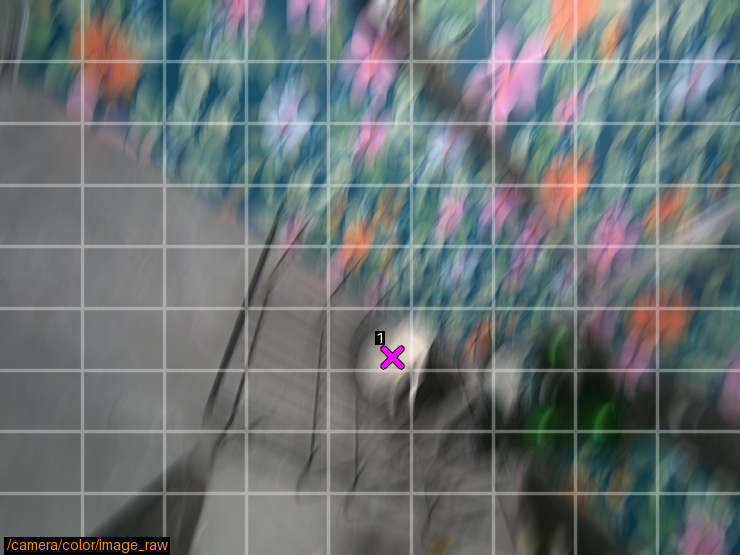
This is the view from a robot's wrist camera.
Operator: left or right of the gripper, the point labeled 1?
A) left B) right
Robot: B) right
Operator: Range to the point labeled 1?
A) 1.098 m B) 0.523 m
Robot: B) 0.523 m
